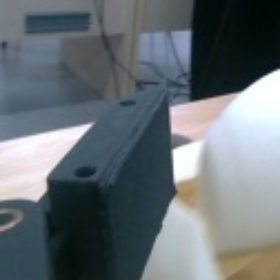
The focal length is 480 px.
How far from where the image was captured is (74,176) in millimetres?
73

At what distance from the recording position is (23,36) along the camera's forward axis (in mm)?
1606

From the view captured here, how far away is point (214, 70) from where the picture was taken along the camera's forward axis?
163.7 cm

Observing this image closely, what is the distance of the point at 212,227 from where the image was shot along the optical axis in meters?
0.17

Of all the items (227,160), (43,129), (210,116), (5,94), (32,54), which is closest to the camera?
(227,160)

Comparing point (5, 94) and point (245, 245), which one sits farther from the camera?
point (5, 94)

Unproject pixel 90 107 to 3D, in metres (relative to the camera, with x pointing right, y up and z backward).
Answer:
(-0.178, 0.125, -1.930)

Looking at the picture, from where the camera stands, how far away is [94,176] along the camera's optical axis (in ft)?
0.24

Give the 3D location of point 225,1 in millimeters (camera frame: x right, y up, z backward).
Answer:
(276, 458, -1553)

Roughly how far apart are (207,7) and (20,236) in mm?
1583

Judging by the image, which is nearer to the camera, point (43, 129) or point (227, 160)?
point (227, 160)

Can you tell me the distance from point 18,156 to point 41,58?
1.82 metres

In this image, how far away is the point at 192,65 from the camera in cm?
170.5

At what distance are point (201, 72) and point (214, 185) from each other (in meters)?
1.56

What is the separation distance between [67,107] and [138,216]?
1853 millimetres

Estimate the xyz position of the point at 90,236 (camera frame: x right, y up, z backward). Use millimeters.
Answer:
(-7, -14, -75)

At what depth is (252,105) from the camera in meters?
0.17

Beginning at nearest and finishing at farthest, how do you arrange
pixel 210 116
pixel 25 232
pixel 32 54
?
pixel 25 232, pixel 210 116, pixel 32 54

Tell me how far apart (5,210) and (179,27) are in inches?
72.02

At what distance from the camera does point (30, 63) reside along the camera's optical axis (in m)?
2.26

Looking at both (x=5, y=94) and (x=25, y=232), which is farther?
(x=5, y=94)

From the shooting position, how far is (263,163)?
16.6 centimetres
